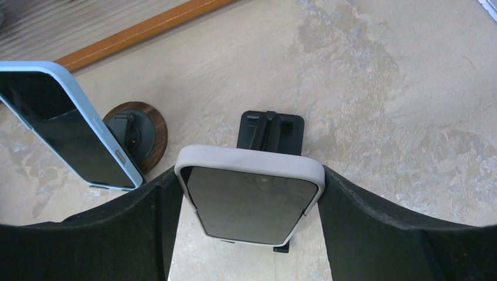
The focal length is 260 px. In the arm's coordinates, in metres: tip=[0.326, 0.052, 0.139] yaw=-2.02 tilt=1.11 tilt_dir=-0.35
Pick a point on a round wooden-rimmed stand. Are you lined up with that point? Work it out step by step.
Round wooden-rimmed stand: pixel (149, 125)
Spot straight below the gripper: (250, 170)
Error right in the picture ~ -0.144 m
Error up in the picture ~ 0.067 m
Picture right, in the arm's axes = (cos(yaw), sin(yaw)) = (cos(-2.02), sin(-2.02)) = (-0.434, -0.901)
Picture up, in the arm's axes = (-sin(yaw), cos(yaw)) = (0.901, -0.434)
Move = error right * picture right + error up * picture up = -0.144 * (-0.434, -0.901) + 0.067 * (0.901, -0.434) = (0.123, 0.101) m
Target = tip + move = (0.326, 0.052) + (0.123, 0.101) = (0.449, 0.153) m
Distance to move = sqrt(0.123**2 + 0.101**2) = 0.159 m
Lined up (within 0.02 m)? 0.159 >= 0.02, so no
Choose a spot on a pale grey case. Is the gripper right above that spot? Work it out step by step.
Pale grey case: pixel (248, 205)
Spot straight below the gripper: (250, 170)
Error right in the picture ~ -0.003 m
Error up in the picture ~ -0.020 m
Picture right, in the arm's axes = (cos(yaw), sin(yaw)) = (cos(-2.02), sin(-2.02)) = (-0.434, -0.901)
Picture up, in the arm's axes = (-sin(yaw), cos(yaw)) = (0.901, -0.434)
Move = error right * picture right + error up * picture up = -0.003 * (-0.434, -0.901) + (-0.020) * (0.901, -0.434) = (-0.017, 0.011) m
Target = tip + move = (0.326, 0.052) + (-0.017, 0.011) = (0.309, 0.063) m
Distance to move = sqrt((-0.017)**2 + 0.011**2) = 0.02025 m
Lined up (within 0.02 m)? 0.02025 >= 0.02, so no
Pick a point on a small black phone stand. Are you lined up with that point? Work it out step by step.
Small black phone stand: pixel (272, 130)
Spot straight below the gripper: (250, 170)
Error right in the picture ~ 0.002 m
Error up in the picture ~ 0.048 m
Picture right, in the arm's axes = (cos(yaw), sin(yaw)) = (cos(-2.02), sin(-2.02)) = (-0.434, -0.901)
Picture up, in the arm's axes = (-sin(yaw), cos(yaw)) = (0.901, -0.434)
Move = error right * picture right + error up * picture up = 0.002 * (-0.434, -0.901) + 0.048 * (0.901, -0.434) = (0.042, -0.023) m
Target = tip + move = (0.326, 0.052) + (0.042, -0.023) = (0.368, 0.029) m
Distance to move = sqrt(0.042**2 + (-0.023)**2) = 0.048 m
Lined up (within 0.02 m)? 0.048 >= 0.02, so no
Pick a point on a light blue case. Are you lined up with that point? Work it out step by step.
Light blue case: pixel (98, 124)
Spot straight below the gripper: (250, 170)
Error right in the picture ~ -0.137 m
Error up in the picture ~ 0.044 m
Picture right, in the arm's axes = (cos(yaw), sin(yaw)) = (cos(-2.02), sin(-2.02)) = (-0.434, -0.901)
Picture up, in the arm's axes = (-sin(yaw), cos(yaw)) = (0.901, -0.434)
Move = error right * picture right + error up * picture up = -0.137 * (-0.434, -0.901) + 0.044 * (0.901, -0.434) = (0.099, 0.104) m
Target = tip + move = (0.326, 0.052) + (0.099, 0.104) = (0.425, 0.156) m
Distance to move = sqrt(0.099**2 + 0.104**2) = 0.144 m
Lined up (within 0.02 m)? 0.144 >= 0.02, so no
